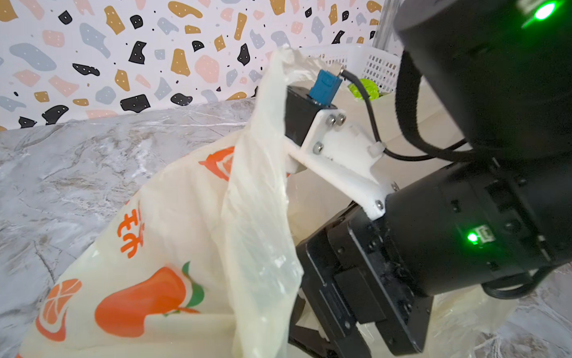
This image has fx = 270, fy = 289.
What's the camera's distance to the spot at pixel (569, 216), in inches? The spot at pixel (569, 216) sits about 4in away.
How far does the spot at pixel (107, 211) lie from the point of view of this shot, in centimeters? The spot at pixel (107, 211) sits about 35cm away.
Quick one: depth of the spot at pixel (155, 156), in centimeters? About 46cm from the camera.
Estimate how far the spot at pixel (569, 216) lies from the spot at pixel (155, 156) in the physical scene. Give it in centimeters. Around 49cm.
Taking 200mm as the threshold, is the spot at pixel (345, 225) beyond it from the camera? No
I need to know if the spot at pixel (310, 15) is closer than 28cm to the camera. No
